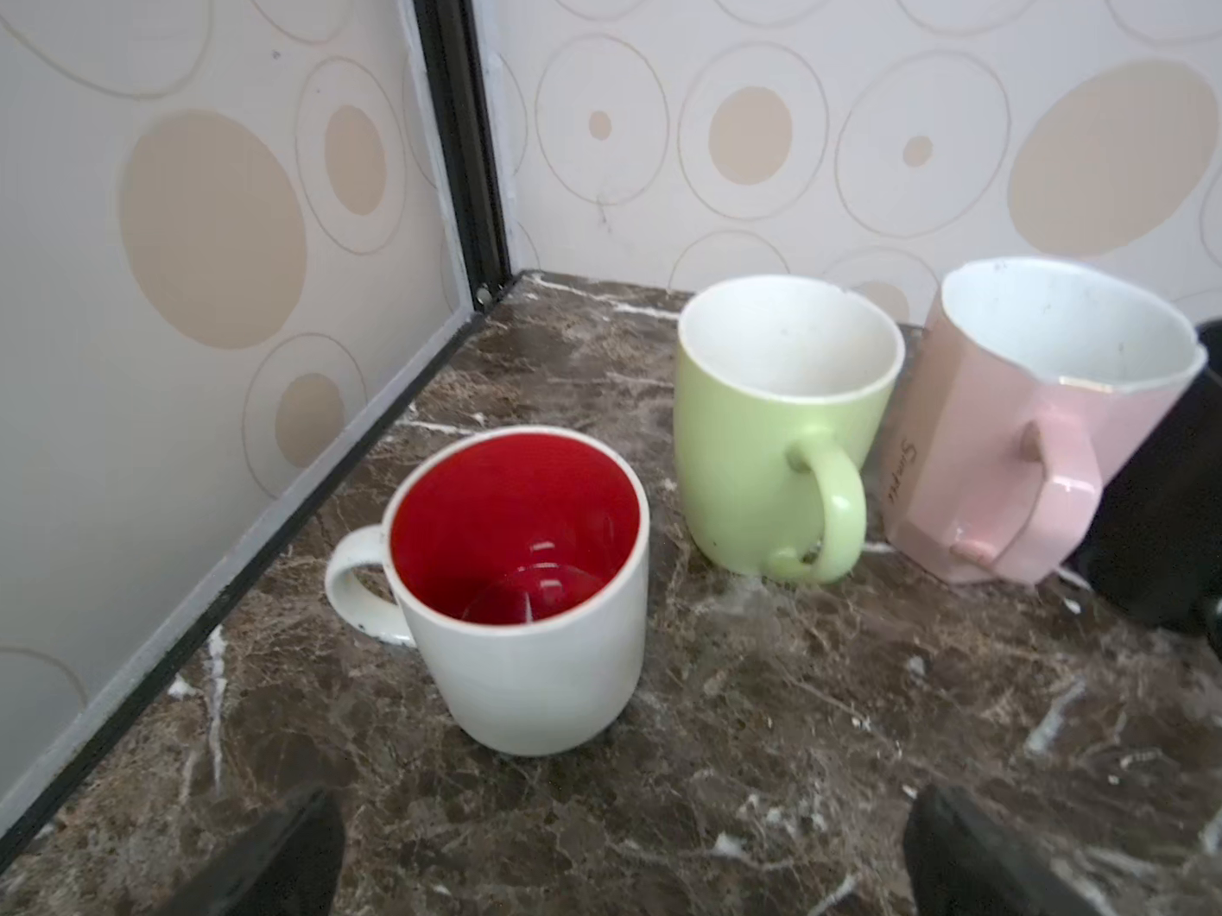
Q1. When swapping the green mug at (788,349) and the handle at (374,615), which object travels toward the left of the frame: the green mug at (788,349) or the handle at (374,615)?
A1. The green mug.

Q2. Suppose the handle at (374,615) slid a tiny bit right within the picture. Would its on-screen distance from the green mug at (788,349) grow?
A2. No.

